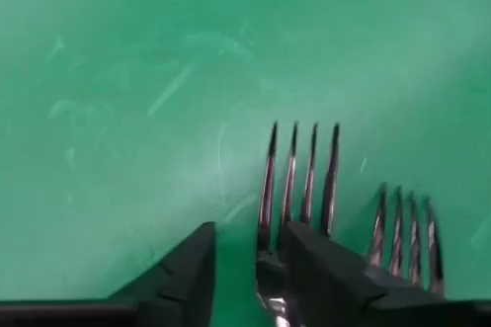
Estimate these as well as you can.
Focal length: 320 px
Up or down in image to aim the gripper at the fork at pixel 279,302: Down.
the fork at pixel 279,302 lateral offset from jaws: Right 0.9 centimeters.
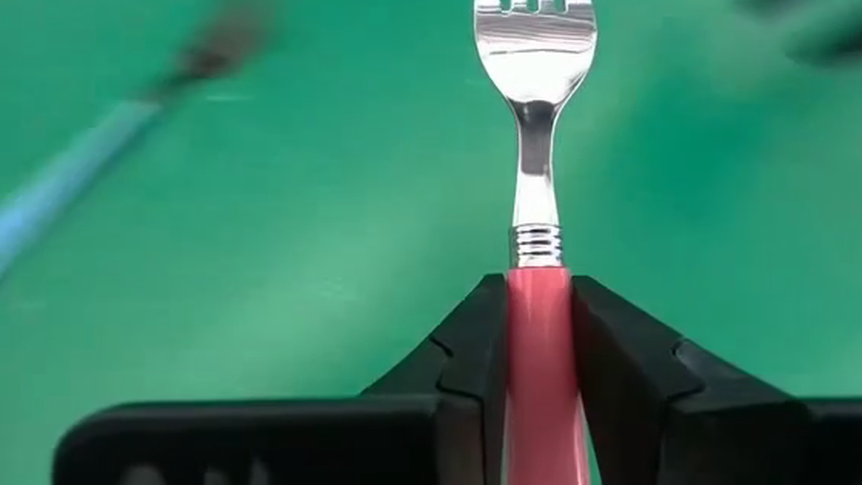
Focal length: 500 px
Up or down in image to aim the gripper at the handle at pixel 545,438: Down.
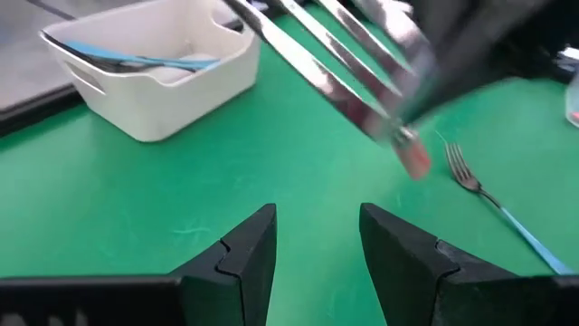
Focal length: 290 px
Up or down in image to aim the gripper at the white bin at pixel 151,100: Up.
